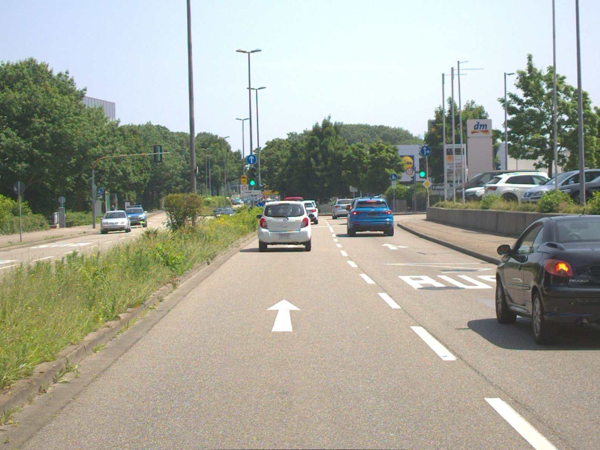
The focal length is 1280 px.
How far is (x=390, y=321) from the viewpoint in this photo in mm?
16634

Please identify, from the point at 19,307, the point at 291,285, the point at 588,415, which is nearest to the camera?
the point at 588,415

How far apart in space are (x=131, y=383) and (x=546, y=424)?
3596mm

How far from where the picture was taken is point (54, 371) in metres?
10.7

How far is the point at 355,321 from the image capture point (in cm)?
1654

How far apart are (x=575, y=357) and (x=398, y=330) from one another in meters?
3.09

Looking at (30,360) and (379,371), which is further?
(379,371)

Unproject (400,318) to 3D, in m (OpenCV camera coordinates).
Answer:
(1.32, 1.22, 16.92)

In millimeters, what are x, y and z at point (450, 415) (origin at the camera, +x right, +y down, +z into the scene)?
(1080, 1359, 9241)

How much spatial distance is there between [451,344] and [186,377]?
3771mm

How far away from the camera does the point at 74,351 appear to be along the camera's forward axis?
470 inches

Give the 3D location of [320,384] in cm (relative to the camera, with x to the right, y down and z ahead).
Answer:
(17, 132, 1072)

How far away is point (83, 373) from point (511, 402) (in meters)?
3.74

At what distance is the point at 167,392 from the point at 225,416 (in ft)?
4.19

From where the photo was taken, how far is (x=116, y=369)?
11.7 meters

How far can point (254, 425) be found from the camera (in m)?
8.72

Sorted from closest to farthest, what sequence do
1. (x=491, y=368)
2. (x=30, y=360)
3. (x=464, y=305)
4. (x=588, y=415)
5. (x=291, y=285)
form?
(x=588, y=415) → (x=30, y=360) → (x=491, y=368) → (x=464, y=305) → (x=291, y=285)

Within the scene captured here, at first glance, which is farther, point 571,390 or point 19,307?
point 19,307

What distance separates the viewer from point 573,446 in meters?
8.10

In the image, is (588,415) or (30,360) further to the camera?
(30,360)

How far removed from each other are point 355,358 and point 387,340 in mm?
1743

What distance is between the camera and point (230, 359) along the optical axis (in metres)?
12.5

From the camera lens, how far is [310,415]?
9180 millimetres
